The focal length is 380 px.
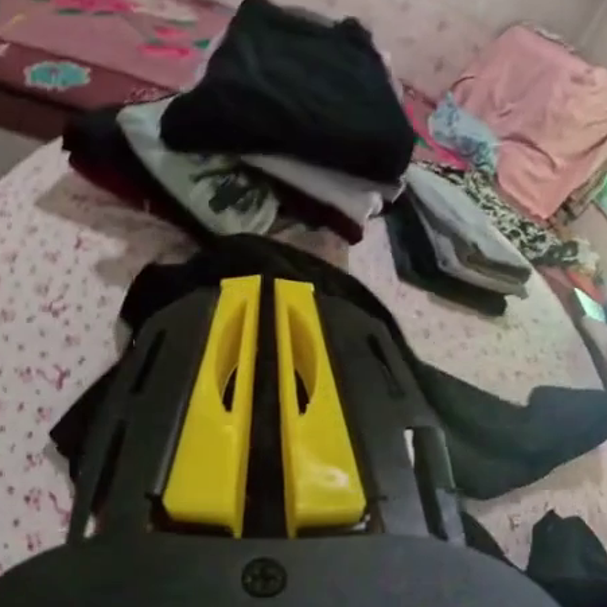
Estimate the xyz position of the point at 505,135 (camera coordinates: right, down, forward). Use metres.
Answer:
(1.163, -0.928, 1.855)

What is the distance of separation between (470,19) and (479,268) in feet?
8.16

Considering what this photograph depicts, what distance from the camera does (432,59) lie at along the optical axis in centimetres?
229.1

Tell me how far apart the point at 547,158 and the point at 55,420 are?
232.1cm

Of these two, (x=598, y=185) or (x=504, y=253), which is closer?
(x=504, y=253)

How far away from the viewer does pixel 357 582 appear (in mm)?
49

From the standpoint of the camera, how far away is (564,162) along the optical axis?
1.73m

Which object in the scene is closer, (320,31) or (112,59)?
(320,31)

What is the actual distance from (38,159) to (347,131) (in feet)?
1.59

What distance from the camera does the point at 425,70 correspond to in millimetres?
2347

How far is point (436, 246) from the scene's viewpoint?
0.70m

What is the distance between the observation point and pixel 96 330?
0.38 meters

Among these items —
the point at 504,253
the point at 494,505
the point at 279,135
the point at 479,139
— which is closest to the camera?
the point at 279,135

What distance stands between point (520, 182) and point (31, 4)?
2.54m

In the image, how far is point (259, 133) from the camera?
37.8 centimetres

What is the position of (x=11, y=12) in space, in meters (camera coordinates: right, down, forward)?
(-1.131, -1.143, 0.918)

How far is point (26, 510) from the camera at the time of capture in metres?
0.24

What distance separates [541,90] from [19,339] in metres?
2.48

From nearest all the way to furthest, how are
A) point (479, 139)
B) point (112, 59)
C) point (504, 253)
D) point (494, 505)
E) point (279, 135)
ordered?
point (279, 135) → point (494, 505) → point (504, 253) → point (112, 59) → point (479, 139)

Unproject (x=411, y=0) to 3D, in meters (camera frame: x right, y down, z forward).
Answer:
(0.785, -2.033, 2.024)

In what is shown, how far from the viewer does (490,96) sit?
6.642ft

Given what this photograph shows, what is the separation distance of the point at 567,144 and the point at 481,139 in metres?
0.53

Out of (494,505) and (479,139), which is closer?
(494,505)
